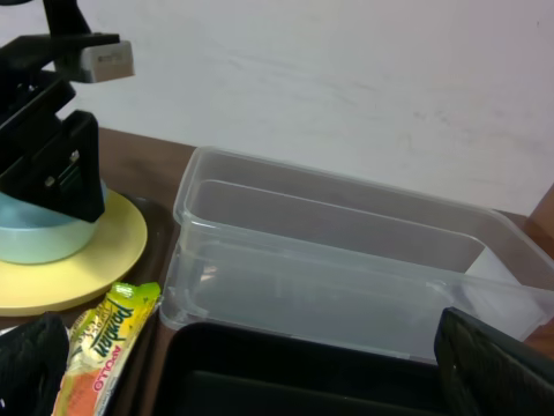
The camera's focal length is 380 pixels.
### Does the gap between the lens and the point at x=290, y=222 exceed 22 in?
no

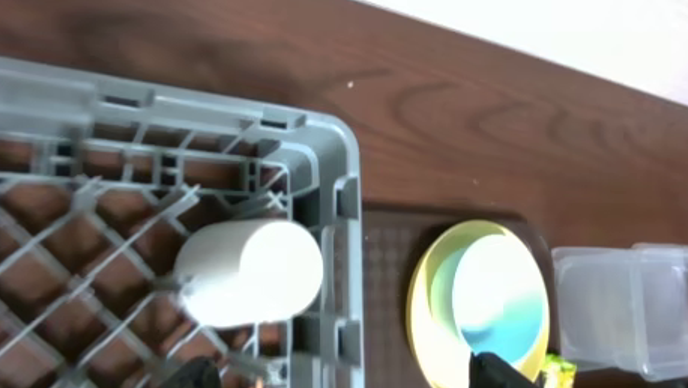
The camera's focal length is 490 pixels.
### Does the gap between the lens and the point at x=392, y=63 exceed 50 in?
no

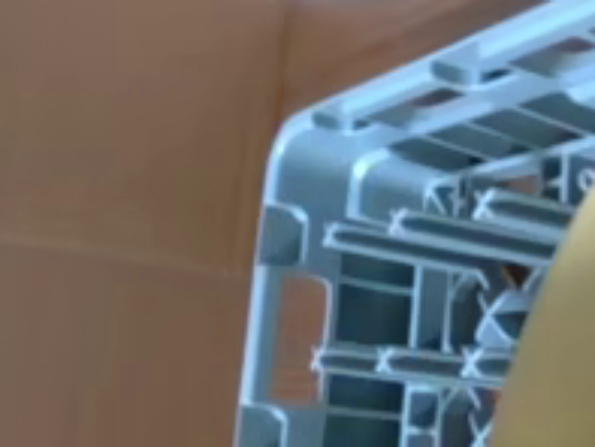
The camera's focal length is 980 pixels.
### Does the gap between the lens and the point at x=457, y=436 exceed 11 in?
yes

